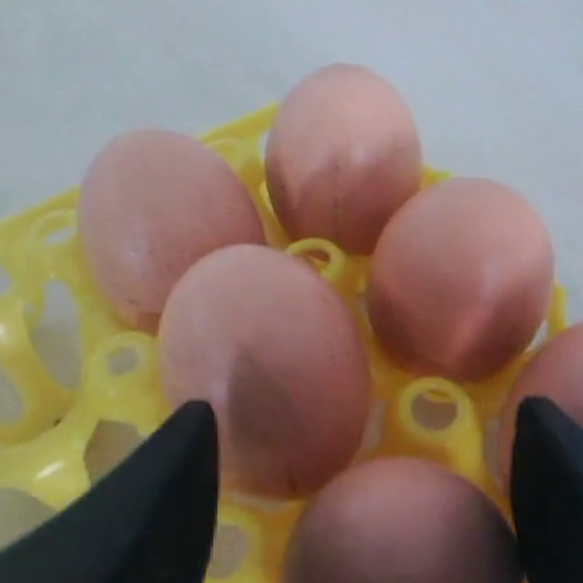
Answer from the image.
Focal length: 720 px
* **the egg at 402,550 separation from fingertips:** 1.9 cm
